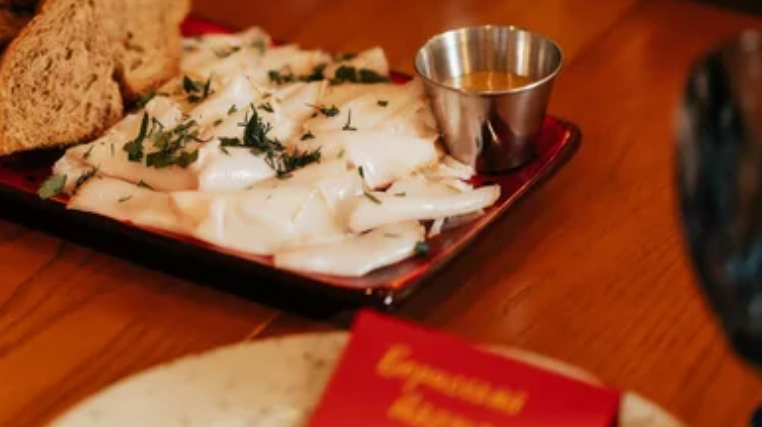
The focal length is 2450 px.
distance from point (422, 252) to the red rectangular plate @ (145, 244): 106 mm
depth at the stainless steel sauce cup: 923 mm
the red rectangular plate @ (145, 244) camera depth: 916 mm
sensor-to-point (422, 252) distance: 881 mm
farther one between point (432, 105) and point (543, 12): point (543, 12)
